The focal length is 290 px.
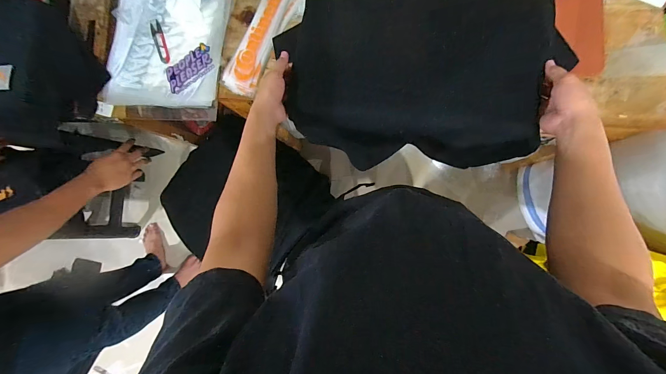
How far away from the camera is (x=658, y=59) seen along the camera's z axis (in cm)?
54.1

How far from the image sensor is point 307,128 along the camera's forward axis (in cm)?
71.9

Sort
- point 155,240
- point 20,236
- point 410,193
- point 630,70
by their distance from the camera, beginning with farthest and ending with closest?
point 155,240 → point 20,236 → point 630,70 → point 410,193

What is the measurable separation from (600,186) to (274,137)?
45.1cm

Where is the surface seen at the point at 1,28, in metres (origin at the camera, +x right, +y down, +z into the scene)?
(-0.852, -0.407, 0.748)

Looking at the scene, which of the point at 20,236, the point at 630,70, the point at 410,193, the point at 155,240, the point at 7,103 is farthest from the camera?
the point at 155,240

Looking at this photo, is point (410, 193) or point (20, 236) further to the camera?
point (20, 236)

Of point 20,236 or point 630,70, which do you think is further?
point 20,236

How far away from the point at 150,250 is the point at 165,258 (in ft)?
0.32

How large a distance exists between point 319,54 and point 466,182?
101.3 cm

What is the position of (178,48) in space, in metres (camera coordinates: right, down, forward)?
(-0.381, -0.341, 0.715)

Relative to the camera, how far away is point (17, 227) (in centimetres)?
61.3

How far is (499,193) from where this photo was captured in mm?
1282

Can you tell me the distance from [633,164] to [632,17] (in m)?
0.30

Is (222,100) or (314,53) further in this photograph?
(222,100)

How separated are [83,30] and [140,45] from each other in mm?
190

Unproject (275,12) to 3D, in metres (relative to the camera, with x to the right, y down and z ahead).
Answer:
(-0.133, -0.402, 0.670)

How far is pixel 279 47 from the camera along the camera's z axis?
2.101 ft

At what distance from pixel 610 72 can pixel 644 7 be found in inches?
5.56

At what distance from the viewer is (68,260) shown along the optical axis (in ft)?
5.45

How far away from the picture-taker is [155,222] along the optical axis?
62.67 inches

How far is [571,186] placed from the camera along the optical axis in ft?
1.21

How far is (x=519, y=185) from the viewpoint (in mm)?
1217
